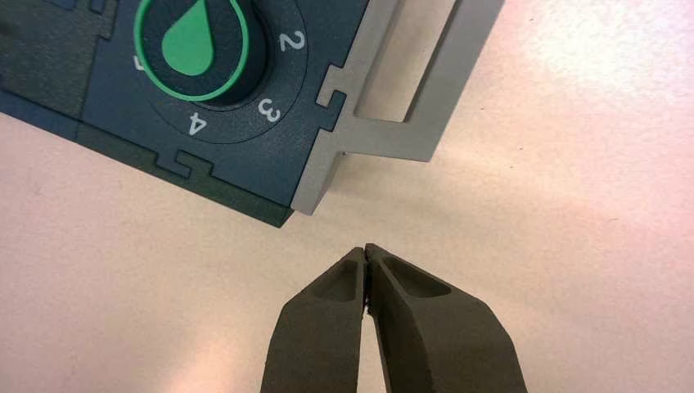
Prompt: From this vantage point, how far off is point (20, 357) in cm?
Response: 28.7 cm

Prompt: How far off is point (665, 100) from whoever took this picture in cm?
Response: 21.0 cm

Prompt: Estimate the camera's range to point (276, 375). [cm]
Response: 6.9 cm

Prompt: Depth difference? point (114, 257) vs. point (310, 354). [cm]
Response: 19.0 cm

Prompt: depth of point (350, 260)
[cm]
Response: 11.8 cm

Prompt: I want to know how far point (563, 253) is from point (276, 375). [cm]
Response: 23.1 cm

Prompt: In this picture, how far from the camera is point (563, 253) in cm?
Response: 23.4 cm

